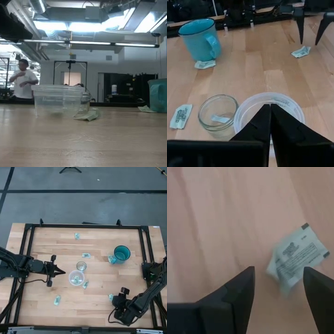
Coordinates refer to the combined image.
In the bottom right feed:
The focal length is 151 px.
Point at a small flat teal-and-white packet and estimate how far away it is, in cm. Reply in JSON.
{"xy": [297, 257], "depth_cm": 12.7}
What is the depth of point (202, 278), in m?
0.121
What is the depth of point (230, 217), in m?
0.129
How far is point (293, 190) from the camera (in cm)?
13.6
